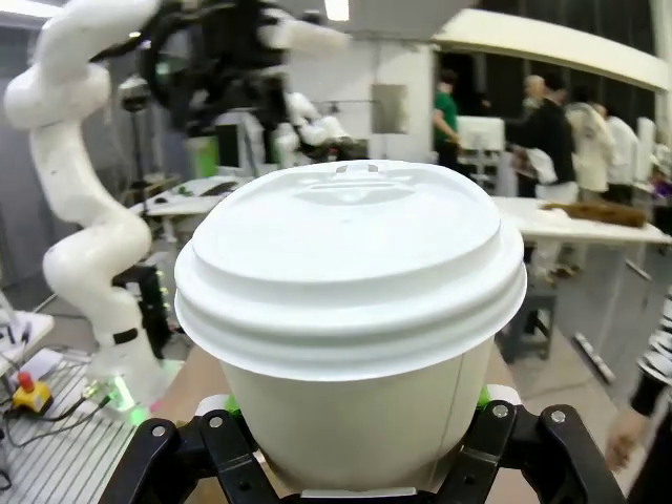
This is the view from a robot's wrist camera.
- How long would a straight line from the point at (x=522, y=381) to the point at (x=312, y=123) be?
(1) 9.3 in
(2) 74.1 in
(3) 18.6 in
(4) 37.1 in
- 2
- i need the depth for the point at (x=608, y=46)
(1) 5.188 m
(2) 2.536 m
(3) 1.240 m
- 1
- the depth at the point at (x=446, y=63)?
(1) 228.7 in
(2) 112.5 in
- 1
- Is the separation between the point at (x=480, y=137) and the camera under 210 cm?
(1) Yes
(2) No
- 2
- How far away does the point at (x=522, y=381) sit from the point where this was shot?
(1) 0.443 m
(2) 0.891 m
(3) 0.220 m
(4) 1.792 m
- 4
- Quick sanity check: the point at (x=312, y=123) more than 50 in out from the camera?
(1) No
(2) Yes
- 2
